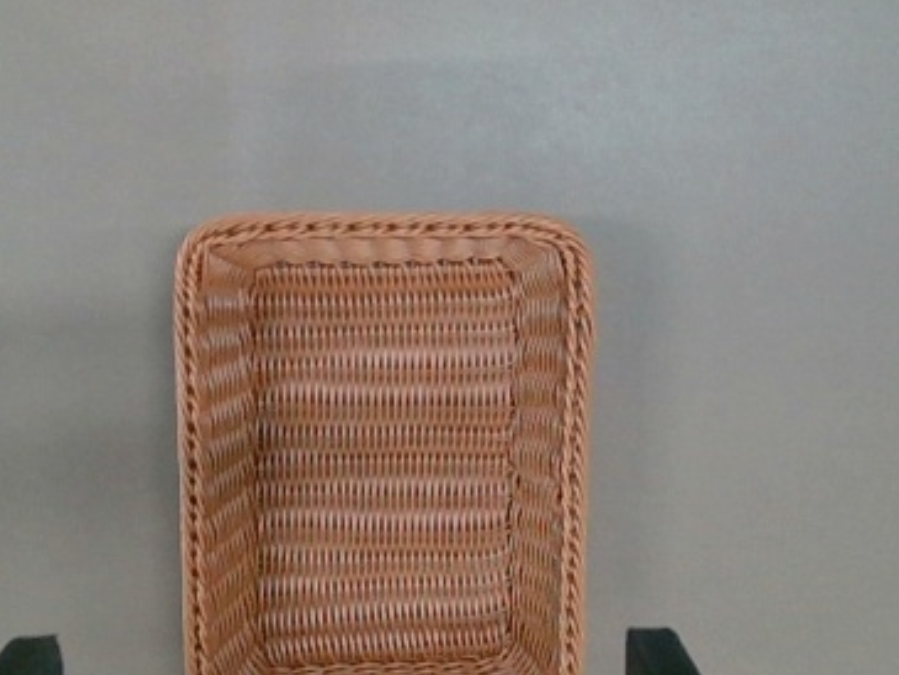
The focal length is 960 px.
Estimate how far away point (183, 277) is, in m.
0.560
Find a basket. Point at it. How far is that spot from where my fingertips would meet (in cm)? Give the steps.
Where the fingertips would meet: pixel (347, 649), depth ≈ 16.4 cm
Basket: pixel (385, 370), depth ≈ 61.5 cm
Forward = object depth − fingertip depth = 61.5 − 16.4 = 45.1 cm
Right of the fingertips ≈ -0.5 cm
Down from the fingertips ≈ -1.6 cm
Total distance = √(forward² + right² + down²) = √(45.1² + (-0.5)² + (-1.6)²) = 45.1 cm
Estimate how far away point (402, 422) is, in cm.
62.0
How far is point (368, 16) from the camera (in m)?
0.594
